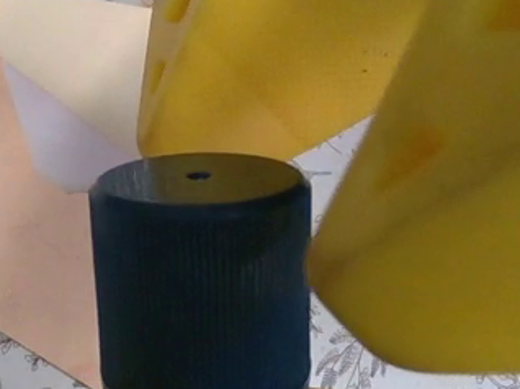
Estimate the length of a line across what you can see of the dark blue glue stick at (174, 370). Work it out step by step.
Actual size ≈ 2.4 cm
Edge pixels: (100, 370), (309, 370)
Size in pixels = 309 - 100 = 209 px
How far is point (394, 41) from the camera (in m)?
0.109
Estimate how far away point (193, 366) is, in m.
0.064
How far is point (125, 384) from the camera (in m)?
0.068
